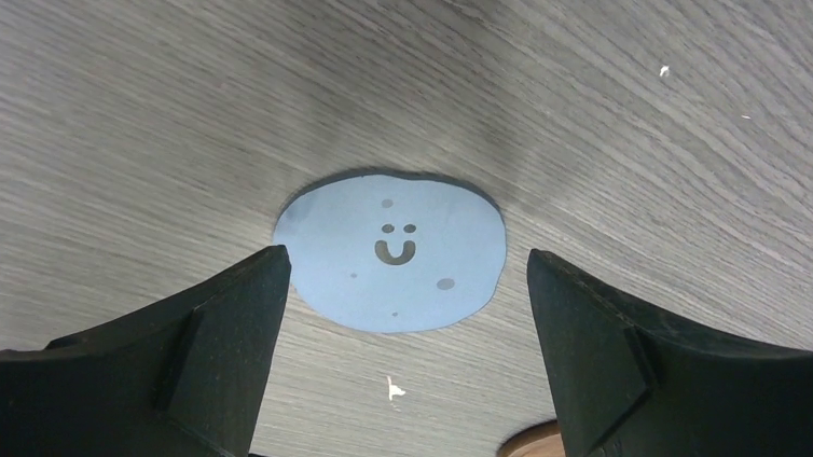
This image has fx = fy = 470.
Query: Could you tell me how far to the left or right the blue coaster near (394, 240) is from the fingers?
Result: 0.4 centimetres to the left
